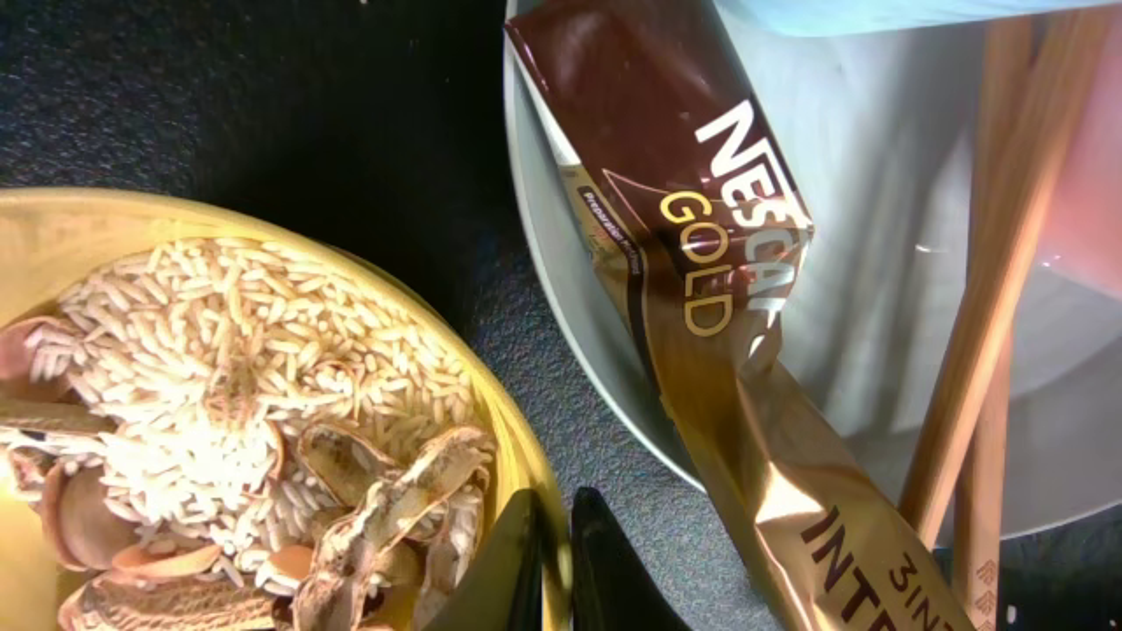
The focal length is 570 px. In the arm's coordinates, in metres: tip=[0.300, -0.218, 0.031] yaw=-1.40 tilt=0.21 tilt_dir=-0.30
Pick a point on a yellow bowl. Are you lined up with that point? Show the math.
Yellow bowl: at (460, 375)
Going straight down, the gripper lands at: (541, 414)
Error right in the picture: about -0.017 m
Error up in the picture: about 0.017 m
Picture right, in the arm's axes = (cos(yaw), sin(yaw)) = (cos(-1.40), sin(-1.40)) = (0.170, -0.985)
Picture up, in the arm's axes = (-sin(yaw), cos(yaw)) = (0.985, 0.170)
Move = error right * picture right + error up * picture up = -0.017 * (0.170, -0.985) + 0.017 * (0.985, 0.170) = (0.014, 0.020) m
Goal = tip + move = (0.300, -0.218) + (0.014, 0.020) = (0.314, -0.198) m
Length of the move = sqrt(0.014^2 + 0.020^2) = 0.024 m
Lined up (within 0.02 m)? 0.024 >= 0.02, so no
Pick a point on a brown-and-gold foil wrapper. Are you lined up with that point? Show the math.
Brown-and-gold foil wrapper: at (702, 263)
Going straight down, the gripper lands at: (541, 414)
Error right in the picture: about 0.027 m
Error up in the picture: about 0.040 m
Picture right, in the arm's axes = (cos(yaw), sin(yaw)) = (cos(-1.40), sin(-1.40)) = (0.170, -0.985)
Picture up, in the arm's axes = (-sin(yaw), cos(yaw)) = (0.985, 0.170)
Move = error right * picture right + error up * picture up = 0.027 * (0.170, -0.985) + 0.040 * (0.985, 0.170) = (0.044, -0.020) m
Goal = tip + move = (0.300, -0.218) + (0.044, -0.020) = (0.344, -0.238) m
Length of the move = sqrt(0.044^2 + (-0.020)^2) = 0.048 m
Lined up (within 0.02 m)? 0.048 >= 0.02, so no
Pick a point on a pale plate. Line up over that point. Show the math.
Pale plate: at (877, 333)
Going straight down, the gripper lands at: (541, 414)
Error right in the picture: about 0.078 m
Error up in the picture: about 0.020 m
Picture right, in the arm's axes = (cos(yaw), sin(yaw)) = (cos(-1.40), sin(-1.40)) = (0.170, -0.985)
Picture up, in the arm's axes = (-sin(yaw), cos(yaw)) = (0.985, 0.170)
Move = error right * picture right + error up * picture up = 0.078 * (0.170, -0.985) + 0.020 * (0.985, 0.170) = (0.033, -0.073) m
Goal = tip + move = (0.300, -0.218) + (0.033, -0.073) = (0.333, -0.291) m
Length of the move = sqrt(0.033^2 + (-0.073)^2) = 0.080 m
Already lined up (within 0.02 m)? 0.080 >= 0.02, so no
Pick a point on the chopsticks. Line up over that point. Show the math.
Chopsticks: at (982, 353)
Going straight down, the gripper lands at: (541, 414)
Error right in the picture: about 0.079 m
Error up in the picture: about 0.025 m
Picture right, in the arm's axes = (cos(yaw), sin(yaw)) = (cos(-1.40), sin(-1.40)) = (0.170, -0.985)
Picture up, in the arm's axes = (-sin(yaw), cos(yaw)) = (0.985, 0.170)
Move = error right * picture right + error up * picture up = 0.079 * (0.170, -0.985) + 0.025 * (0.985, 0.170) = (0.038, -0.074) m
Goal = tip + move = (0.300, -0.218) + (0.038, -0.074) = (0.338, -0.292) m
Length of the move = sqrt(0.038^2 + (-0.074)^2) = 0.083 m
Already lined up (within 0.02 m)? 0.083 >= 0.02, so no
